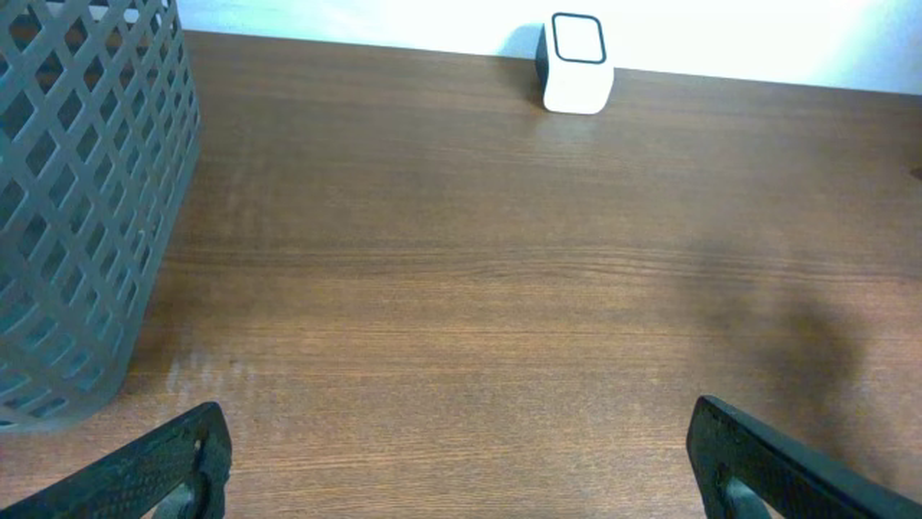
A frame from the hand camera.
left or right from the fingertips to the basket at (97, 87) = left
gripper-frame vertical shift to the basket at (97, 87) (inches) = 1.7 up
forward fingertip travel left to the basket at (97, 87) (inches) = 8.8
